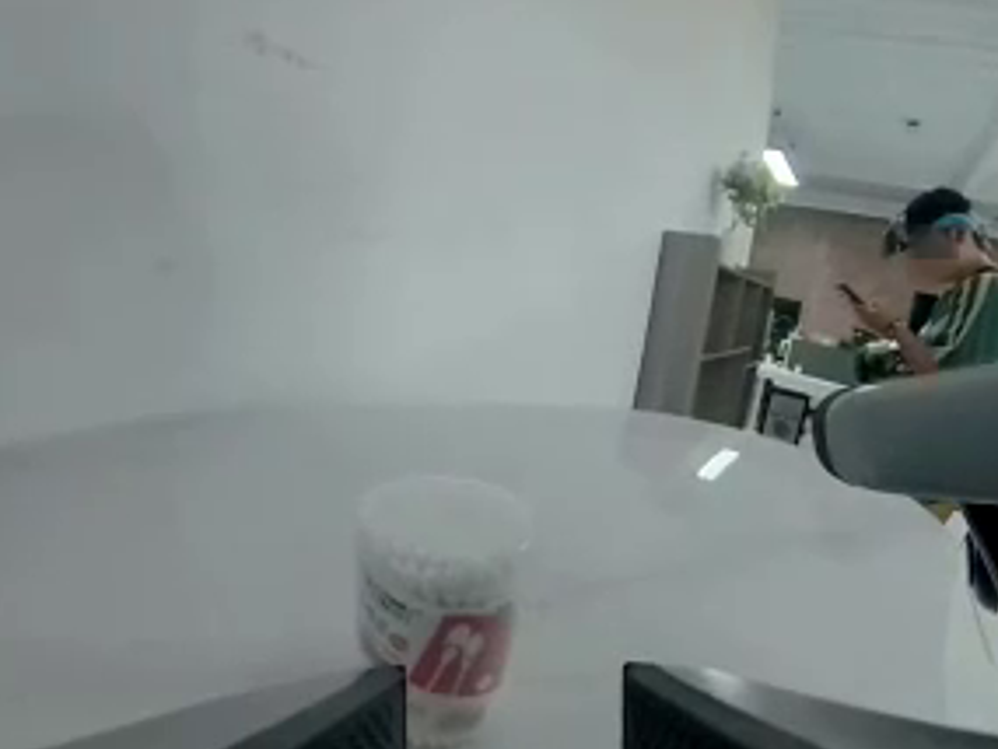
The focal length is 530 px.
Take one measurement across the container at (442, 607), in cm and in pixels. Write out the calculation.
Real size ≈ 4.5 cm
Edges: (358, 612), (513, 612)
Apparent size = 513 - 358 = 155 px
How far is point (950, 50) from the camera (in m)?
1.955
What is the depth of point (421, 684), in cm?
14.4
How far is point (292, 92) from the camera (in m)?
0.387
